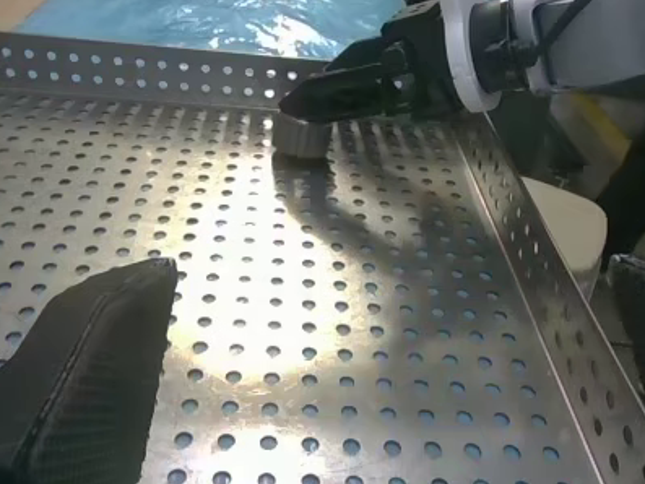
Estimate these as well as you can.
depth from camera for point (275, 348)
Roughly 26.4 cm.
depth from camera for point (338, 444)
Roughly 22.6 cm.
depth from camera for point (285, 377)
Roughly 25.0 cm.
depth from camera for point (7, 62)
Roughly 43.0 cm.
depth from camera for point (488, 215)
Roughly 36.3 cm.
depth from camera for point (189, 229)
Roughly 32.4 cm.
